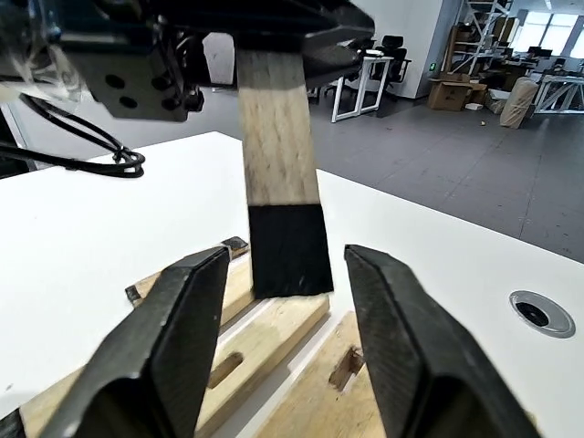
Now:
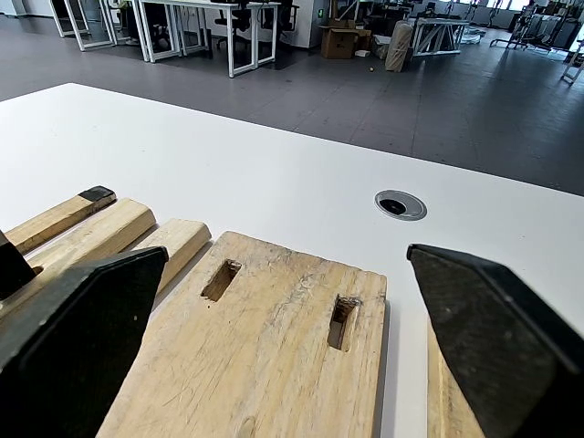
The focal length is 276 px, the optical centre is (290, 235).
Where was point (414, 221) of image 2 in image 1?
[559, 337]
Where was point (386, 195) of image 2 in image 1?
[523, 297]
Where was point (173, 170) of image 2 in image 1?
hidden
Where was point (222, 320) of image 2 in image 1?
[350, 420]
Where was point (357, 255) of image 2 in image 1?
hidden
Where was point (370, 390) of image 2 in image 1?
out of view
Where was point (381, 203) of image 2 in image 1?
[518, 306]
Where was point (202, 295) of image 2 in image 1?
[329, 381]
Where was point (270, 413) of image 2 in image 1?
out of view
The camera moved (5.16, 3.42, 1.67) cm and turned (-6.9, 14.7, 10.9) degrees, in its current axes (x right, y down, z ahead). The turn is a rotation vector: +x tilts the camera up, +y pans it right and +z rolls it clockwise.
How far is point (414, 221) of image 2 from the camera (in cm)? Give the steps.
Same point in image 1: (559, 337)
Lens distortion: small
With the camera's turn undone = (559, 337) rotated by (6.9, -14.7, -10.9) degrees = (451, 250)
Shift in x = 451 - 414 = 37 px
Pixels from centre = 451 - 290 = 161 px
Depth = (focal length * move right - pixels from centre * move ahead) / shift = (276 * 5.16 - 161 * 1.67) / 37 = (1424.16 - 268.87) / 37 = 1155.29 / 37 = 31.2 cm
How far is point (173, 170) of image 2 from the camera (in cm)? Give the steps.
Same point in image 1: hidden, so can't triangulate
Depth ~ 34.9 cm
